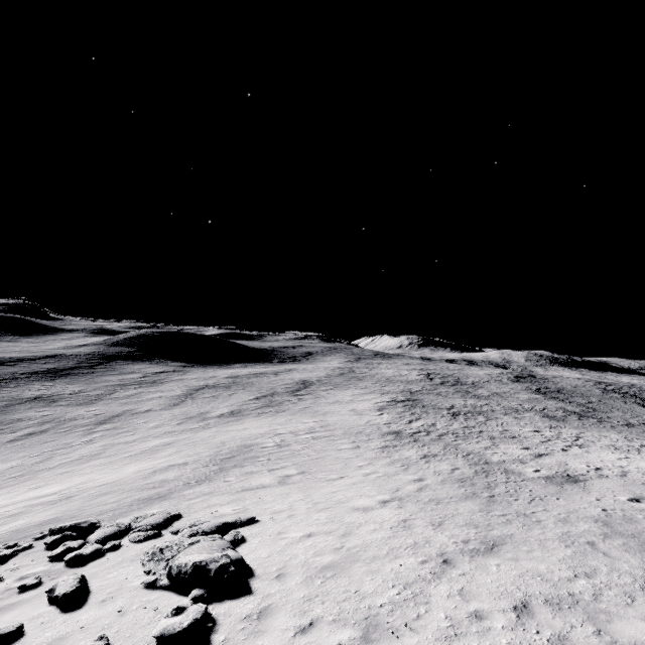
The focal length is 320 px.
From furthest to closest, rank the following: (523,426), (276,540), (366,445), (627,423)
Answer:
(627,423) → (523,426) → (366,445) → (276,540)

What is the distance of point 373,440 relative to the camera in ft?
84.0

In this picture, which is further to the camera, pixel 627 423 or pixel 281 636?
pixel 627 423

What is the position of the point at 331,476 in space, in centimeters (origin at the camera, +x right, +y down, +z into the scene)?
(45, 808, 1695)

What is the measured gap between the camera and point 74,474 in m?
23.7

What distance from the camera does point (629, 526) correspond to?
9.94 metres

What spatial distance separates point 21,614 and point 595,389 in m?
85.5

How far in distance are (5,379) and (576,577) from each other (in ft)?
290

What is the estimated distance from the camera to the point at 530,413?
41562 millimetres

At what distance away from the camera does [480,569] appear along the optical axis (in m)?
7.62

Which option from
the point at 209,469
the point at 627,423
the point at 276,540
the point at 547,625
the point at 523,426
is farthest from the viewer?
the point at 627,423

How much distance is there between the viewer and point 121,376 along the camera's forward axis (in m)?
69.6

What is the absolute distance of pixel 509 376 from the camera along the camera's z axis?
77.0 metres

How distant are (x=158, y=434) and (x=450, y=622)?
1329 inches

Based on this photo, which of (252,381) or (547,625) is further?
(252,381)

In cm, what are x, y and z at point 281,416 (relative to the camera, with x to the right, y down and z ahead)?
(-477, 1102, 3772)

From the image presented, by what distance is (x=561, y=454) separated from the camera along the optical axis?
2138 centimetres

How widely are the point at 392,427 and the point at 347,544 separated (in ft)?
74.4

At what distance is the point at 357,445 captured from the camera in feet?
79.0

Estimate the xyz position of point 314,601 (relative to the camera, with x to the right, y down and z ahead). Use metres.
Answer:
(-0.16, 5.87, 6.80)

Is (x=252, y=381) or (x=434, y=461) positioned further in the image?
(x=252, y=381)

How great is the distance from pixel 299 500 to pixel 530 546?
8.32 metres

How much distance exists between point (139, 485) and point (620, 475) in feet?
85.2
